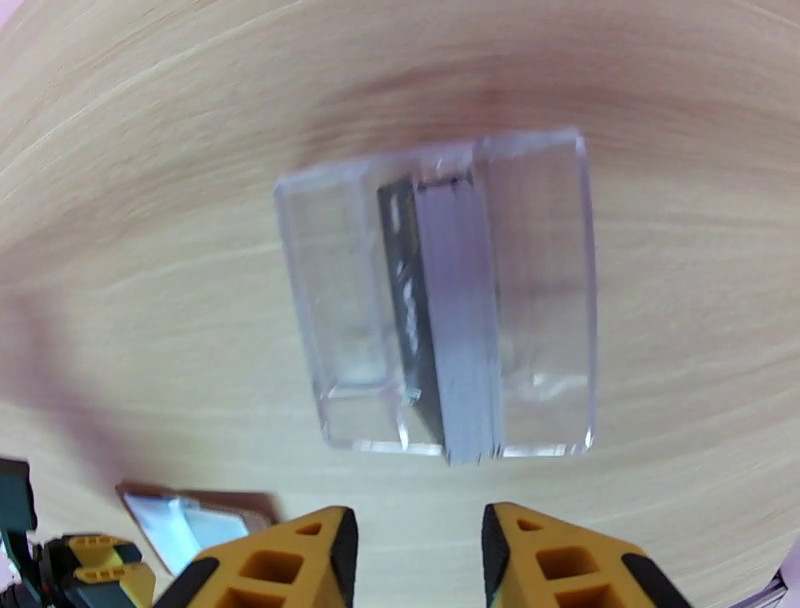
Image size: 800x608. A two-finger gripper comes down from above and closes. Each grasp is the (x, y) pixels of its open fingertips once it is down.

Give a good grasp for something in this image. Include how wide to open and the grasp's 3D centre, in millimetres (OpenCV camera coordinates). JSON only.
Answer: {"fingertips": [[383, 314], [521, 299]], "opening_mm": 49, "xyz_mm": [14, -2, 148]}

